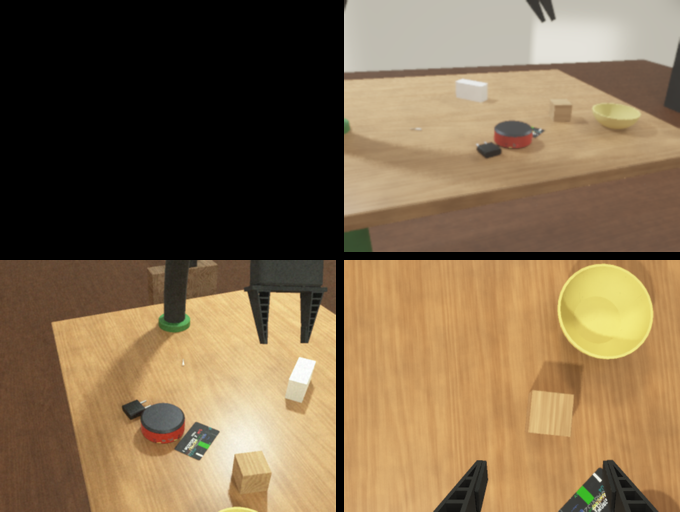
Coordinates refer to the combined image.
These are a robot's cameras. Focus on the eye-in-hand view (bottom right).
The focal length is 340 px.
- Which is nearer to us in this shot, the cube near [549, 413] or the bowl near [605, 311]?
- I'd say the cube.
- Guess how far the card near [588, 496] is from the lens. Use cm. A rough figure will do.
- Roughly 41 centimetres.
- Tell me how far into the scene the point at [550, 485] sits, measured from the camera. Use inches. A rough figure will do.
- Approximately 16 inches.
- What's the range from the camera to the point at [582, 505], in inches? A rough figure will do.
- I'd say 16 inches.
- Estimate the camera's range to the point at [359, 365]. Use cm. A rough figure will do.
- That's 42 centimetres.
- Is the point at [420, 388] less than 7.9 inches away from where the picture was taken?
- no
